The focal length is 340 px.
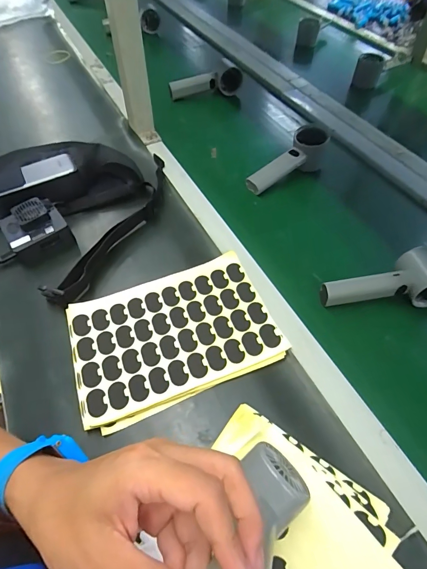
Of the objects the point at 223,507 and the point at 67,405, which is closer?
the point at 223,507

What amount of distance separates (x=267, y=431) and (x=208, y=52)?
1010 millimetres

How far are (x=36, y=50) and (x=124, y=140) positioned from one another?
1.916 feet

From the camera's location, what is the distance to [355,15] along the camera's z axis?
1043 mm

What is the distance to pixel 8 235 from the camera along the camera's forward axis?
0.463m

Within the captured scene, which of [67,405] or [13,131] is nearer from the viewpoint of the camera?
[67,405]

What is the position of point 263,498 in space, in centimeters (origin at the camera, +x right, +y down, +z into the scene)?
(3.7, 15.6, 24.5)

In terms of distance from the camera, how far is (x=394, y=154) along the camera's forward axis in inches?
23.43

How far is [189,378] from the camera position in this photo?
0.360m

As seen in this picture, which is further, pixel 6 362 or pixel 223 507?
pixel 6 362

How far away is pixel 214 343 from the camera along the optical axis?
0.382m

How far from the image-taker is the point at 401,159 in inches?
23.07

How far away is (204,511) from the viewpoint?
6.08 inches

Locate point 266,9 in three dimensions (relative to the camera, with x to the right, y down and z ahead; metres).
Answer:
(0.172, -0.893, 1.093)

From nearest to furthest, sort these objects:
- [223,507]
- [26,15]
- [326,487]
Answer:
[223,507] < [326,487] < [26,15]

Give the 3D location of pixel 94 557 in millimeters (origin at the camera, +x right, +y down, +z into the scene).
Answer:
(-54, 125, 154)

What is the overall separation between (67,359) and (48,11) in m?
1.207

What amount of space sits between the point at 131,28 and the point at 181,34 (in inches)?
24.53

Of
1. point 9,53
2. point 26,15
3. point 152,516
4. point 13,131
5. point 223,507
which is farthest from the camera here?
point 26,15

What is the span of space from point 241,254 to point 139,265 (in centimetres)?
14.0

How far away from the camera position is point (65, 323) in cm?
41.3

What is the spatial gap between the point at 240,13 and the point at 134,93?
2.696ft

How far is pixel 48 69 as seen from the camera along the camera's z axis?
2.826 feet
